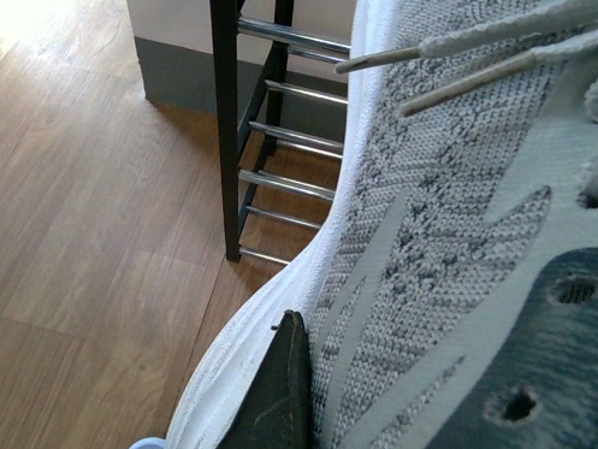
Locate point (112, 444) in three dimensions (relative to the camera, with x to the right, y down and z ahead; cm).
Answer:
(-21.6, 25.5, 53.7)

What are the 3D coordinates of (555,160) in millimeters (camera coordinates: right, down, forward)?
(35, -9, 68)

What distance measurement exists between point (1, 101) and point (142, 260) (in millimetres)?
400

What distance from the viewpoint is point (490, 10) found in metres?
0.087

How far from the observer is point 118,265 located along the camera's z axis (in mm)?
640

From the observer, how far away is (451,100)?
8.3 centimetres

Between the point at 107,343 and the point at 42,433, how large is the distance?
12.2 centimetres

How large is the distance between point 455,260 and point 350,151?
0.046 m

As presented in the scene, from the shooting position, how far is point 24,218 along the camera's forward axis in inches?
25.94

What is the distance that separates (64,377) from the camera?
0.564m

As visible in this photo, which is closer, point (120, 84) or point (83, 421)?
point (83, 421)

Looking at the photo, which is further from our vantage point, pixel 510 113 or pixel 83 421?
pixel 83 421

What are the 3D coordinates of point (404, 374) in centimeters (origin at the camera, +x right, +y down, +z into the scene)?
(1.5, 2.1, 6.8)

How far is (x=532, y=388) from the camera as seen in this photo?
0.054m

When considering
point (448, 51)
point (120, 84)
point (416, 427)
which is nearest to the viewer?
point (416, 427)

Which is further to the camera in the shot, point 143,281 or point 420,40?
point 143,281

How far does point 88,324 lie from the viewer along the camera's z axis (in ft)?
1.955

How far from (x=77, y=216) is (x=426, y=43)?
26.70 inches

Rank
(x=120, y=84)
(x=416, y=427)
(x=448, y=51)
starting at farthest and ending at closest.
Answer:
1. (x=120, y=84)
2. (x=448, y=51)
3. (x=416, y=427)

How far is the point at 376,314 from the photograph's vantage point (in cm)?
7.7

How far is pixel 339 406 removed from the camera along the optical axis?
7.3cm

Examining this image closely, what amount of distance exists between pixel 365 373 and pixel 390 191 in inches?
1.27

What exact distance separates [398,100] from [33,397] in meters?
0.612
